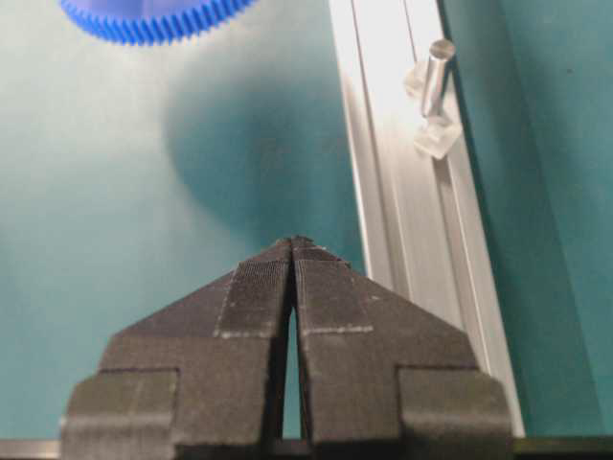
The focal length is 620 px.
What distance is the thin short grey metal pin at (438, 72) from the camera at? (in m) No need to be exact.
0.28
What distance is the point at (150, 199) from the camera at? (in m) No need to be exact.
0.35
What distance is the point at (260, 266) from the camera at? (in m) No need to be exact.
0.13
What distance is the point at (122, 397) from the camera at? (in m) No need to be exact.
0.08
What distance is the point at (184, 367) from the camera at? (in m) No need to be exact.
0.08
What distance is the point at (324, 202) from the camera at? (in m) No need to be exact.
0.34
